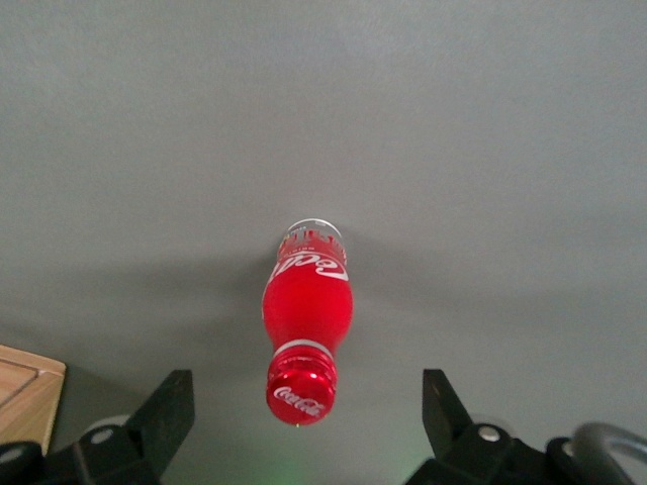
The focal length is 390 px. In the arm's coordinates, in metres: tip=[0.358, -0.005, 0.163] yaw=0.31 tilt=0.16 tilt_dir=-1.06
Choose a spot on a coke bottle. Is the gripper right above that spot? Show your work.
Coke bottle: at (305, 316)
Spot straight below the gripper: (303, 374)
Gap right in the image ≈ 0.000 m
Gap up in the image ≈ 0.007 m
Image right, in the arm's axes = (cos(yaw), sin(yaw)) = (cos(0.31), sin(0.31)) = (0.952, 0.305)
Image up, in the arm's axes = (-sin(yaw), cos(yaw)) = (-0.305, 0.952)
Move = gap right × image right + gap up × image up = 0.000 × (0.952, 0.305) + 0.007 × (-0.305, 0.952) = (-0.002, 0.007) m
New position = tip + move = (0.358, -0.005) + (-0.002, 0.007) = (0.356, 0.002) m
Length of the move = √((-0.002)² + 0.007²) = 0.007 m
Lined up (within 0.02 m)? 0.007 < 0.02, so yes
